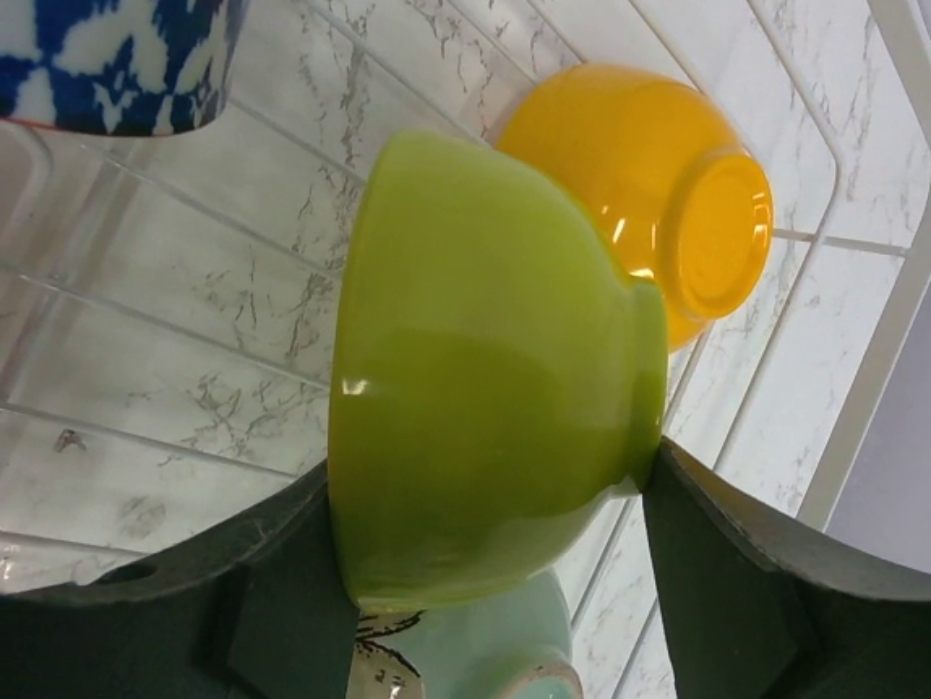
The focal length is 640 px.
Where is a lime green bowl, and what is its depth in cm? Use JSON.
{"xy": [498, 373], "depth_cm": 10.9}
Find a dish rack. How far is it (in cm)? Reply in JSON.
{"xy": [182, 257], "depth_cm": 17.7}
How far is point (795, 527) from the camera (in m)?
0.090
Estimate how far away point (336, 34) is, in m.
0.189
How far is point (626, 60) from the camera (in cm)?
26.2
